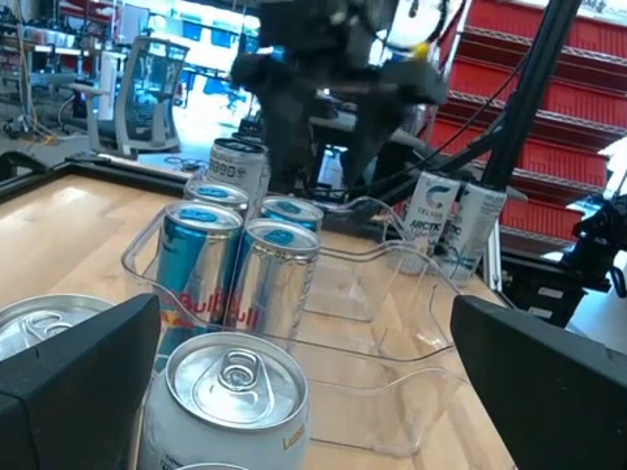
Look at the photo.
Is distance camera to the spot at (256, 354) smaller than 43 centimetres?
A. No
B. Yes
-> B
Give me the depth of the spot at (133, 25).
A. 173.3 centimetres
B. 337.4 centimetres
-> B
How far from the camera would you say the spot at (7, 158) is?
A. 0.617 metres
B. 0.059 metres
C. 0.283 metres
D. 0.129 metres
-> A
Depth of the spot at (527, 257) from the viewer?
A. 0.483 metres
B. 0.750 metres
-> B
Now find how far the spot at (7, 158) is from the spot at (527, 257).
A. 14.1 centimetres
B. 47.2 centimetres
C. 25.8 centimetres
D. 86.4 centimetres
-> D
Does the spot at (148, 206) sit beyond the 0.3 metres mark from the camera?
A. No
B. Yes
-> B
